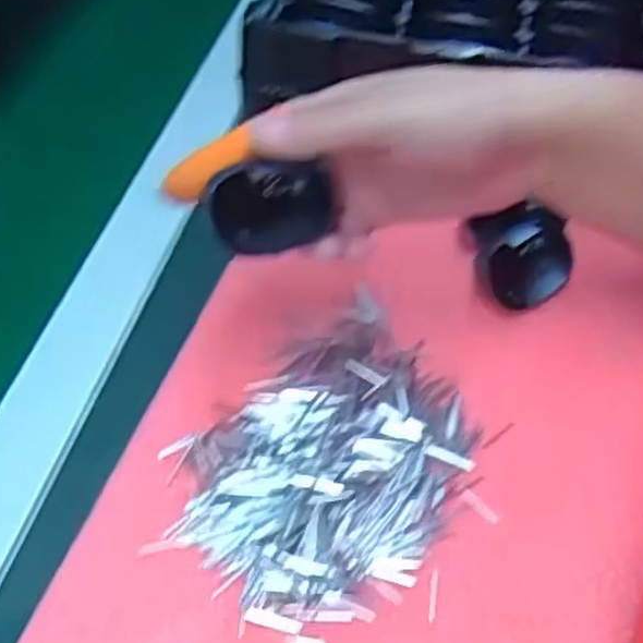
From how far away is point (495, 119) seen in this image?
0.325 metres

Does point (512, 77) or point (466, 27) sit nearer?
point (512, 77)

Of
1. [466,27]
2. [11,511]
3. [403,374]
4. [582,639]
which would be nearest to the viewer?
[582,639]

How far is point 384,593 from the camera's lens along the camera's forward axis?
323mm

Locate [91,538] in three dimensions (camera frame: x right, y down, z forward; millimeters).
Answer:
(-96, 90, 335)

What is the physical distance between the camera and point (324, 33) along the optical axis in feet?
1.494

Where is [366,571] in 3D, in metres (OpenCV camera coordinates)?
(0.018, 0.101, 0.328)

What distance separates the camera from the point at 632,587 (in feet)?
1.068

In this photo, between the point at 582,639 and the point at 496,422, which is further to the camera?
the point at 496,422

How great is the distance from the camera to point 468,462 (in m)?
0.359

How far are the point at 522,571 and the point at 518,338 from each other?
0.123 metres

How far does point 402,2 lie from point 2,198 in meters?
0.772

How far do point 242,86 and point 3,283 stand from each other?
74.5 cm

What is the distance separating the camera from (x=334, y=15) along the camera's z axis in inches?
18.69

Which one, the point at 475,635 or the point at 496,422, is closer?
the point at 475,635

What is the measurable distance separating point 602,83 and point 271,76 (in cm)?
20.3

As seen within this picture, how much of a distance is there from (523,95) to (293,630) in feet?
0.758

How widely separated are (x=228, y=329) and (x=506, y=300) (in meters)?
0.144

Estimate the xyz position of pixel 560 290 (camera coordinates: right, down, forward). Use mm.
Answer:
(125, -16, 427)

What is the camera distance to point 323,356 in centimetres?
39.3

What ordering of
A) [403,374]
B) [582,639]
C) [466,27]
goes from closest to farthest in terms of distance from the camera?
[582,639]
[403,374]
[466,27]

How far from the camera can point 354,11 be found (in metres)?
0.480

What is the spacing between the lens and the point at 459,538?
13.31 inches
